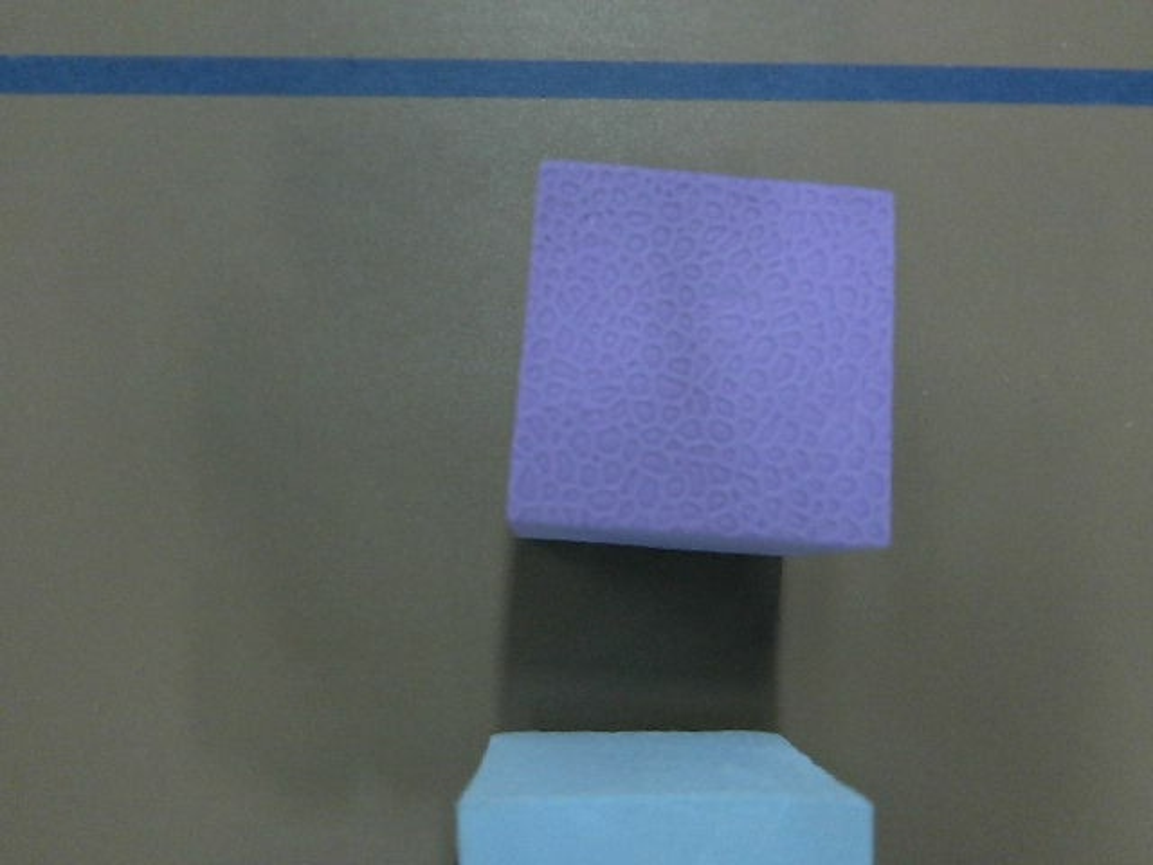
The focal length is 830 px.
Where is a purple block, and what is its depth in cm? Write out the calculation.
Location: (703, 404)
Endpoints: (522, 347), (892, 376)
Size in the image = √((892 − 522)² + (376 − 347)²) = 371 px
True size ≈ 6.1 cm
Distance = focal length × true size ÷ size in the image = 830 × 6.1 ÷ 371 = 13.6 cm
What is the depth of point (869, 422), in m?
0.136
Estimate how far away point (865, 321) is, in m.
0.139
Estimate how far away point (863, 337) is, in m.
0.138
